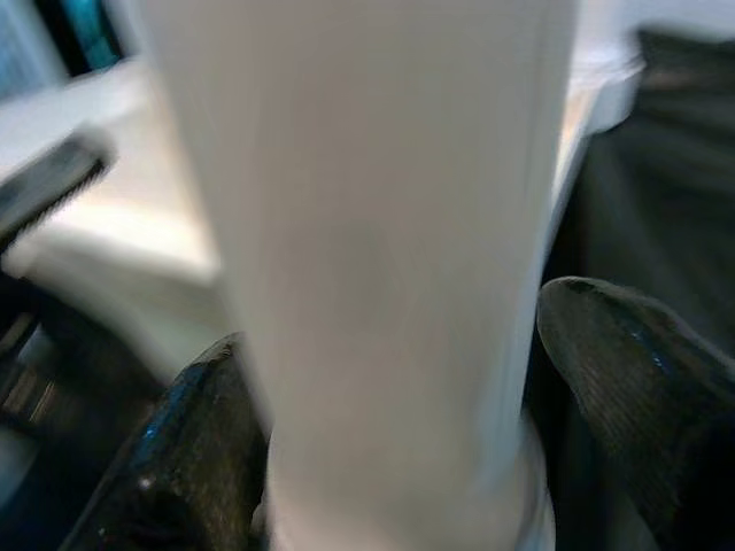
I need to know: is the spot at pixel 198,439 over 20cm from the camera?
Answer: nope
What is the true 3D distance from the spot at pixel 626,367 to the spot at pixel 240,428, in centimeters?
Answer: 6.0cm
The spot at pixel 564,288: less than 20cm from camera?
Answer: yep
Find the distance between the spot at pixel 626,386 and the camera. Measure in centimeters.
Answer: 7.0cm
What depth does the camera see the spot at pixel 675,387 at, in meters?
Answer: 0.063m
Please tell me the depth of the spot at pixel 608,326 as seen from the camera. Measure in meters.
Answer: 0.076m
